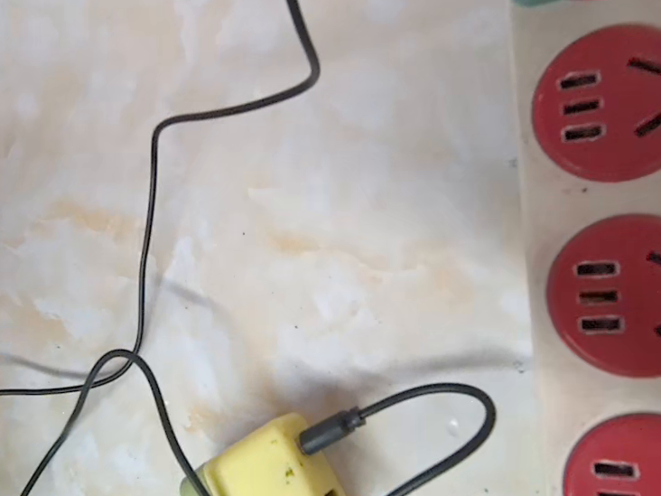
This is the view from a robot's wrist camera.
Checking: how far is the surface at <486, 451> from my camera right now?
The distance between the lens and the surface at <486, 451> is 20.0cm.

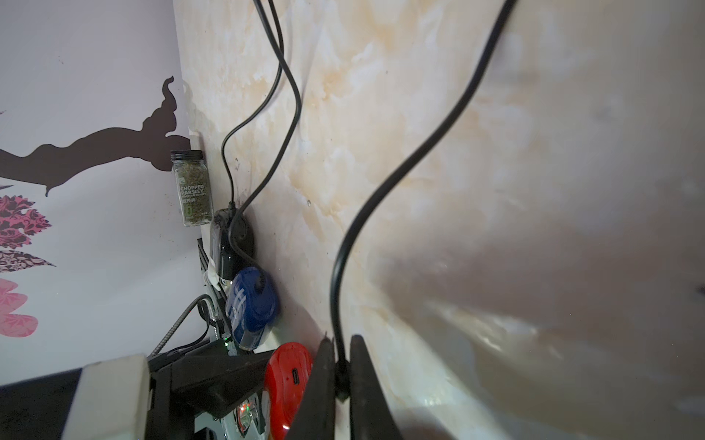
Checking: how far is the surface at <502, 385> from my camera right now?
The distance between the lens and the surface at <502, 385> is 7.7cm.

